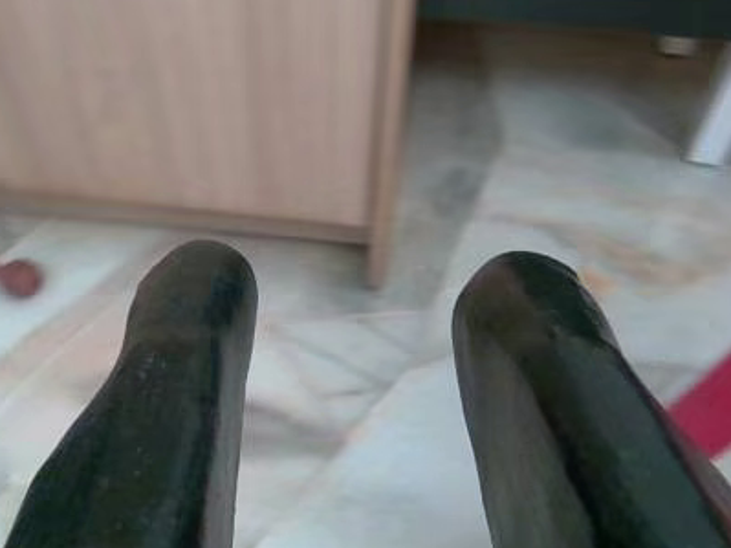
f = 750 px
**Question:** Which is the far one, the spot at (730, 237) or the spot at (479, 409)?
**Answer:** the spot at (730, 237)

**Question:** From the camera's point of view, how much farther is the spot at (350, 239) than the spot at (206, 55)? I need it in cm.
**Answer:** 16.4 centimetres

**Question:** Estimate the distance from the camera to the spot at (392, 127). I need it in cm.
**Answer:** 64.0 centimetres

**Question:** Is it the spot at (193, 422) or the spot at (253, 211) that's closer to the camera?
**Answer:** the spot at (193, 422)

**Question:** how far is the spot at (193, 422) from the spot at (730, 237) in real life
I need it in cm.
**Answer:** 92.7 centimetres

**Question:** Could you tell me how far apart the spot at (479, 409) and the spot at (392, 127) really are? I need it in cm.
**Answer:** 55.9 centimetres

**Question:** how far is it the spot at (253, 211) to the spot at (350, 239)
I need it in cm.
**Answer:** 10.3 centimetres

